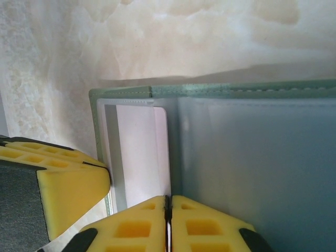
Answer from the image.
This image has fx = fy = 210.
how far ahead of the gripper tips is the pink card seen at (x=142, y=152) along its axis
Round it.
1 in.
Camera view: the pink card seen at (x=142, y=152) left or right of the gripper?
A) left
B) right
A) left
